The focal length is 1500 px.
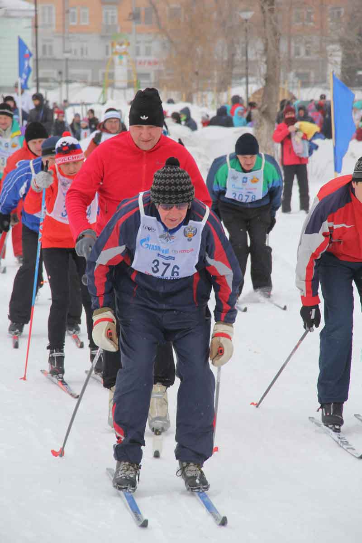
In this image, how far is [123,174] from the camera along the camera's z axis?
8.07 meters

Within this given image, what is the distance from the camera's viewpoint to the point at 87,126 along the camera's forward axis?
43.1 metres

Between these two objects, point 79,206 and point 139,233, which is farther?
point 79,206

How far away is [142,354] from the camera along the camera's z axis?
6850mm

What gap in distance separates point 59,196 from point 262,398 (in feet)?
7.16

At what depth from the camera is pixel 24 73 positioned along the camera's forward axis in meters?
31.9

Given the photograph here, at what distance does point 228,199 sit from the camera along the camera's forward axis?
48.8 ft

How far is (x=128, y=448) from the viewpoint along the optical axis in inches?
268

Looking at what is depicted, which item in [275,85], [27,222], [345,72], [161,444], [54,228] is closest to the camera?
[161,444]

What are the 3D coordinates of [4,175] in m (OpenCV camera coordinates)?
(-2.07, -1.12, 17.55)

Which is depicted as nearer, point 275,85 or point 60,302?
point 60,302

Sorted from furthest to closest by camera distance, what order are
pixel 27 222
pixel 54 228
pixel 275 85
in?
pixel 275 85
pixel 27 222
pixel 54 228

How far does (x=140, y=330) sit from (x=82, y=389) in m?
1.03

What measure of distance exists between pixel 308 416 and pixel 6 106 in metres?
9.99

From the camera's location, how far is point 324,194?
8.14 meters

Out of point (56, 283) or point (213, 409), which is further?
point (56, 283)

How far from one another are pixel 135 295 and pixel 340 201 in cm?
151

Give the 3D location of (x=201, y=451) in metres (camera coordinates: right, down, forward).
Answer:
(0.09, 0.82, 6.84)

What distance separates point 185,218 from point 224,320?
0.61 m

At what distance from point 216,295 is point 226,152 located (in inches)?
1325

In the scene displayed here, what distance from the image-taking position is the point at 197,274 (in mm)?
6893

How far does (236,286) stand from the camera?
7.00 meters

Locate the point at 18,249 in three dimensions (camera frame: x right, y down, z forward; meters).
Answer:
(-2.02, -0.27, 18.66)
